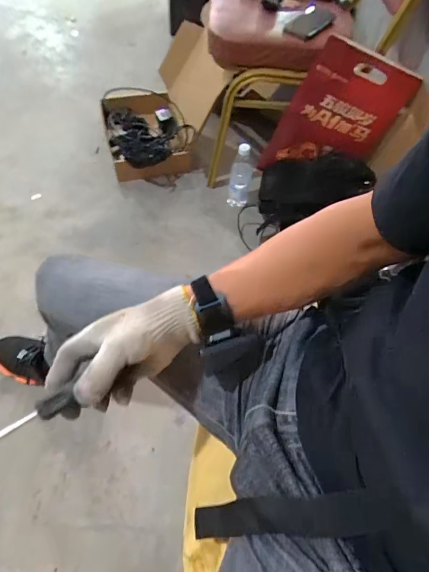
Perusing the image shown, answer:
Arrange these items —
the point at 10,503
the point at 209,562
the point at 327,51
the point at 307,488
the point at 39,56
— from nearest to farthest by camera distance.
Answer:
the point at 307,488 → the point at 209,562 → the point at 10,503 → the point at 327,51 → the point at 39,56

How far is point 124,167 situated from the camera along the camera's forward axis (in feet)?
4.265

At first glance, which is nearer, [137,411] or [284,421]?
[284,421]

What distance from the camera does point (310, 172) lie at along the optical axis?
1.099m

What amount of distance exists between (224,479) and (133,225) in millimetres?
869

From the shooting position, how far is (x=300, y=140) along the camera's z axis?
109.6 cm

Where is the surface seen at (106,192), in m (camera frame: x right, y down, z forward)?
(-0.361, -0.312, 1.285)

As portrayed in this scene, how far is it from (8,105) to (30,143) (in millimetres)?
136

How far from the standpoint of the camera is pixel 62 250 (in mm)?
1088

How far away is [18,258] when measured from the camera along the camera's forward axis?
108.8 centimetres

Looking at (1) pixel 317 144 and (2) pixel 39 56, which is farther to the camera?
(2) pixel 39 56

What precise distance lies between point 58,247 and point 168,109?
0.707m

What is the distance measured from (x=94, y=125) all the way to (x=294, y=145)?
0.743 m

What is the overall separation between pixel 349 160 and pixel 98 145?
88.4 cm

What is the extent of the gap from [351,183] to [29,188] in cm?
114.2

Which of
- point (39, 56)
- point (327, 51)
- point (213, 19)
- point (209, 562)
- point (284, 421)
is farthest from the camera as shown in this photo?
point (39, 56)

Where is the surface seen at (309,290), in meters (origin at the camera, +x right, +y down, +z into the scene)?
(0.102, 0.005, 0.411)

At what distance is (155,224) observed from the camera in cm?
121.4

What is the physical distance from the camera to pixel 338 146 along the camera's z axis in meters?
1.112

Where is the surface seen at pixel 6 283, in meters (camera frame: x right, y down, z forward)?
(-0.564, -0.006, 1.041)

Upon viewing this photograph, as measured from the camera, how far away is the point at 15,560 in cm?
74.2

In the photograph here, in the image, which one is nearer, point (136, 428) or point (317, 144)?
point (136, 428)

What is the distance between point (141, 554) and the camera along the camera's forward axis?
748 mm
